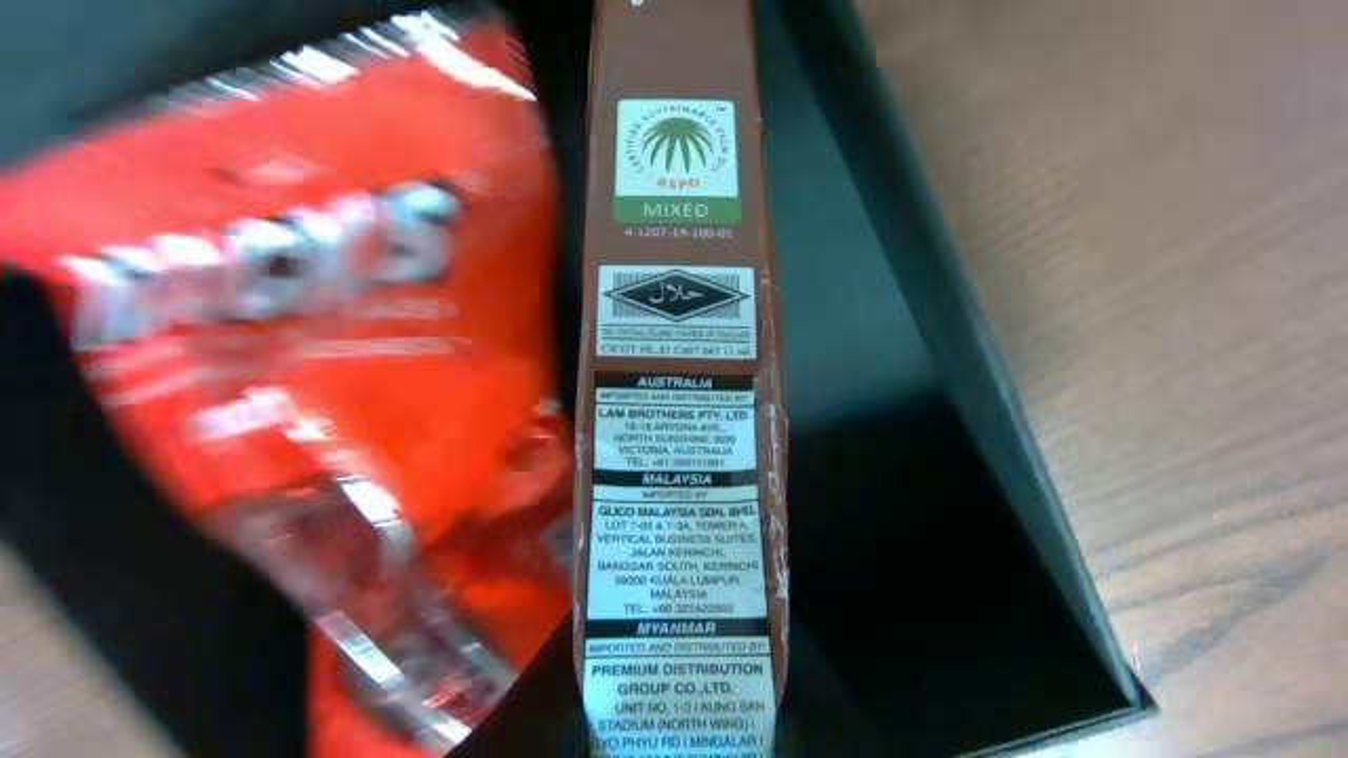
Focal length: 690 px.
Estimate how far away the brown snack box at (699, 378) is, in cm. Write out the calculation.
Real span ≈ 2.3 cm
Endpoints: (580, 378), (780, 378)
Span in pixels = 780 − 580 = 200 px
Depth = focal length × real span / span in pixels = 690 × 2.3 / 200 = 7.9 cm
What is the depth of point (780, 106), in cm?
17.0
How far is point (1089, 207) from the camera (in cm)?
17.3
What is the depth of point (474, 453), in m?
0.136
